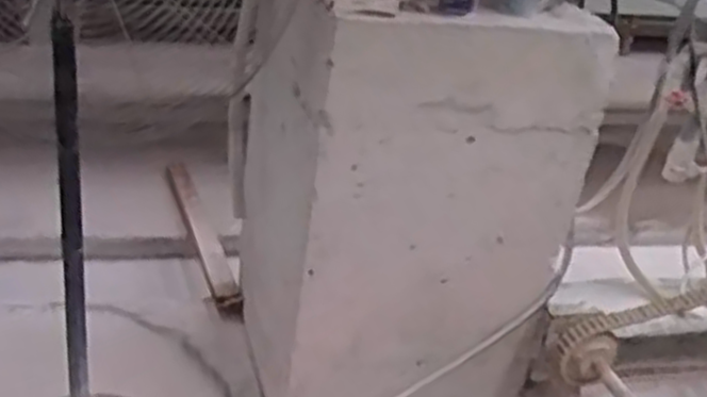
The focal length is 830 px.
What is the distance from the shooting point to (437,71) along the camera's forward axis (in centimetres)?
140.9

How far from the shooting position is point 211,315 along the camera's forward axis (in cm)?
206.5

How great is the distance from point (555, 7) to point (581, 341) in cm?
63.9

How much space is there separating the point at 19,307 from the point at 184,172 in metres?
0.911

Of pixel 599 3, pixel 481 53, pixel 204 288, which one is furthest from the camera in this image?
pixel 204 288

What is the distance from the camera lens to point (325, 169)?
144.3 cm

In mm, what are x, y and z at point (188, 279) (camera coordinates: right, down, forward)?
(-442, 217, 2210)

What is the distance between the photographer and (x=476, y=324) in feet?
5.578

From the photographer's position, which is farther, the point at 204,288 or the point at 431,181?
the point at 204,288

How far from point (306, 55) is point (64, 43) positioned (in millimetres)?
399

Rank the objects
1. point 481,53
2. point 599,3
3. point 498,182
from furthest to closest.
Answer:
point 599,3
point 498,182
point 481,53

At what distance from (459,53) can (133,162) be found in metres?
1.492

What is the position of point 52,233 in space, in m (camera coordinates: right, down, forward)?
(-0.868, 0.101, 2.363)

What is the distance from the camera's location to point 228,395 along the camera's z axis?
6.078ft

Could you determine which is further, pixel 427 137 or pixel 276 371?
pixel 276 371

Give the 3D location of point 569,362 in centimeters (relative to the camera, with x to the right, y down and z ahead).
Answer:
(42.7, 32.5, 165.3)

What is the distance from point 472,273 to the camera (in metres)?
1.652

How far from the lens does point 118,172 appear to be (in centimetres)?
257.7

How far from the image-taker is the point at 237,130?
1.801 metres

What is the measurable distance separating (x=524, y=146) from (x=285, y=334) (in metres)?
0.603

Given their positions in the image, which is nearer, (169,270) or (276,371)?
(276,371)

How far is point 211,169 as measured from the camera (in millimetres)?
2741

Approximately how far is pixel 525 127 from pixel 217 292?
0.952 metres
